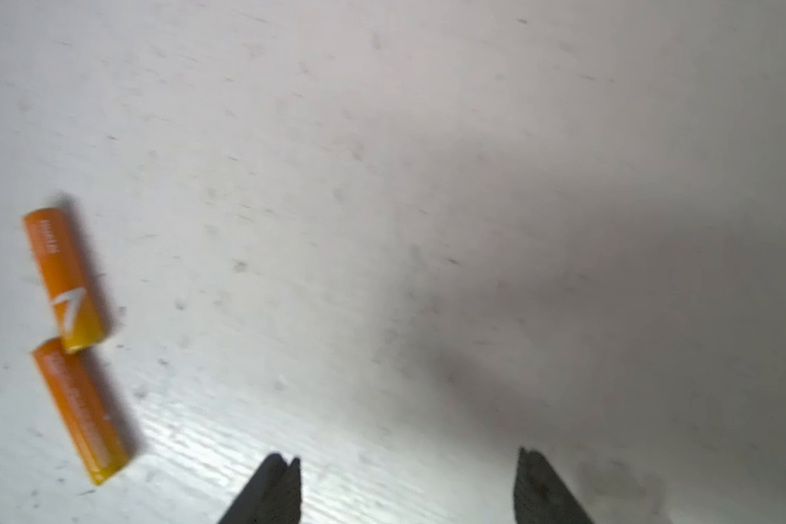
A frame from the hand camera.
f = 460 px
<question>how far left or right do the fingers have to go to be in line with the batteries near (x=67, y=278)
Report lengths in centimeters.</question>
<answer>Left 10.2 centimeters</answer>
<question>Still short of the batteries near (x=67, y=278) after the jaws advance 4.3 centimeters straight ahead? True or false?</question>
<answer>True</answer>
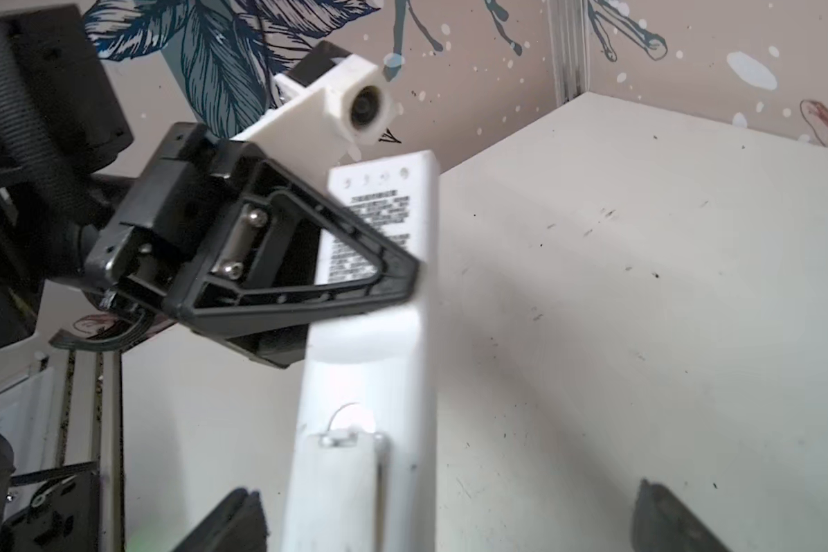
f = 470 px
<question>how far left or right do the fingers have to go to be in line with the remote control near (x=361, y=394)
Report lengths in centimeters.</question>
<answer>Left 2.7 centimeters</answer>
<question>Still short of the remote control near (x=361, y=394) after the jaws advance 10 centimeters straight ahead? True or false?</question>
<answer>False</answer>
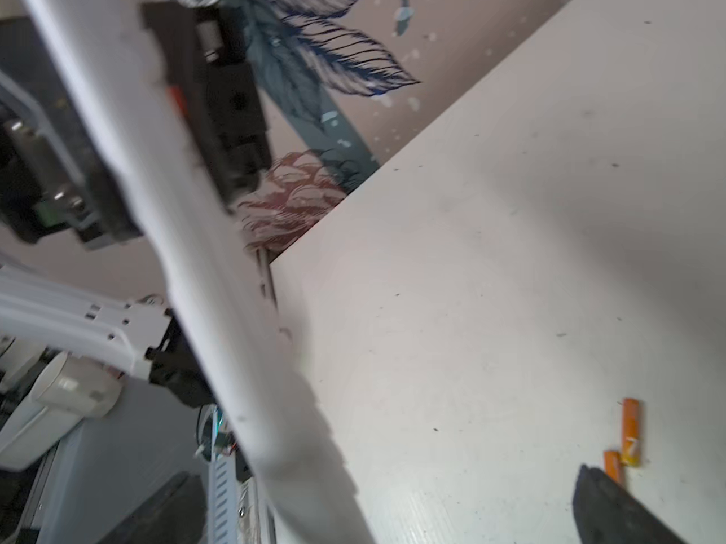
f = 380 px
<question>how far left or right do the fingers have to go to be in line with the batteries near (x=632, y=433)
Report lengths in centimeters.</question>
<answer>Right 17.1 centimeters</answer>
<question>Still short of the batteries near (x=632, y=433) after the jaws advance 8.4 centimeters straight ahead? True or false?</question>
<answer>True</answer>
